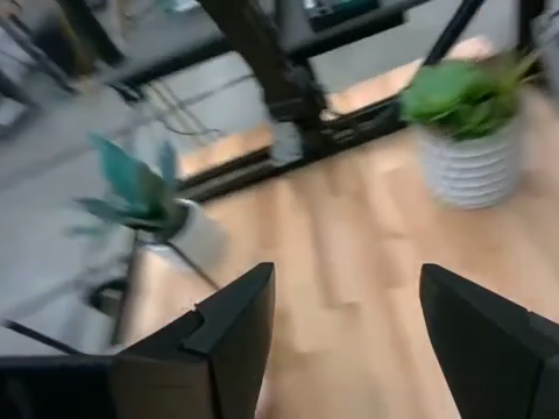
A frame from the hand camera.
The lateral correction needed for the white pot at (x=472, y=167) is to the right.
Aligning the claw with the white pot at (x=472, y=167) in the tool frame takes 18.3 cm right and 4.9 cm down.
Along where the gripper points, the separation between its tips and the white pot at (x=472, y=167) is 35.8 cm.
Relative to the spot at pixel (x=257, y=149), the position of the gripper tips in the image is lower.
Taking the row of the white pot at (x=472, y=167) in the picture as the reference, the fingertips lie below it.
